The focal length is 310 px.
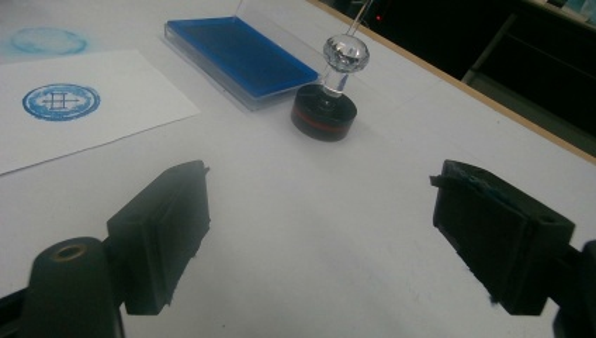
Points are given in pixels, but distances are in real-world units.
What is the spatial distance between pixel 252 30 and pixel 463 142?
0.832 feet

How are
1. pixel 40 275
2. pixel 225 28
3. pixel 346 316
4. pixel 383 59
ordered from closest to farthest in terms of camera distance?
pixel 40 275 → pixel 346 316 → pixel 225 28 → pixel 383 59

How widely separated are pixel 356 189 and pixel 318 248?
0.203 ft

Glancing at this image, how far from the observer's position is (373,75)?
0.374 metres

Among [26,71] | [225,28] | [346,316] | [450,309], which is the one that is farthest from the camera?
[225,28]

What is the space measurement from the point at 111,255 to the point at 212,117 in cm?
18.3

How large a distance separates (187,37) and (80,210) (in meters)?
0.194

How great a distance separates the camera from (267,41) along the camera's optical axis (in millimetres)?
321

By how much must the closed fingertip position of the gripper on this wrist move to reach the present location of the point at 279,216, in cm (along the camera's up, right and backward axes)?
(-2.2, -2.0, -7.3)

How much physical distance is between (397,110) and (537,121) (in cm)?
147.4

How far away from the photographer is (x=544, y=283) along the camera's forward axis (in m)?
0.067

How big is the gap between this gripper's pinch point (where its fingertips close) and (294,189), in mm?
93

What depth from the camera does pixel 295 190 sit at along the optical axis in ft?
0.670

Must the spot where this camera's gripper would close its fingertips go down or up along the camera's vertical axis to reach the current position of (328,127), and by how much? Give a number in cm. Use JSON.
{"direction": "up", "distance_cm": 3.9}

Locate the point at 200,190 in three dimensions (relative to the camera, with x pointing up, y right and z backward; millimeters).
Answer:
(-6, -28, -89)

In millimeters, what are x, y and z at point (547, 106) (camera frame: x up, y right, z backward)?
(279, 1118, -1355)

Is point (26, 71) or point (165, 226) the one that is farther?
point (26, 71)

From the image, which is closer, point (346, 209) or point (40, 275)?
point (40, 275)

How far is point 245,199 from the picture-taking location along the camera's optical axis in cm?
18.8

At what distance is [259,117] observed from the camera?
9.85 inches

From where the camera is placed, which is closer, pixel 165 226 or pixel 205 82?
pixel 165 226

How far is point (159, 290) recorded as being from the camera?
0.067 m

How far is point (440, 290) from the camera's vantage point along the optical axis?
180 millimetres

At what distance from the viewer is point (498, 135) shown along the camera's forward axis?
35.0 cm

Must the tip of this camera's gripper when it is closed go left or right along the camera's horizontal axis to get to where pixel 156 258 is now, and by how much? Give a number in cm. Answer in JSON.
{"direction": "left", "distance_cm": 3.9}

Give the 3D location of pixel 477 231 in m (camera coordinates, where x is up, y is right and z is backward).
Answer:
(-0.016, 0.047, -0.079)

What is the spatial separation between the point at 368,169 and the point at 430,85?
0.756 feet
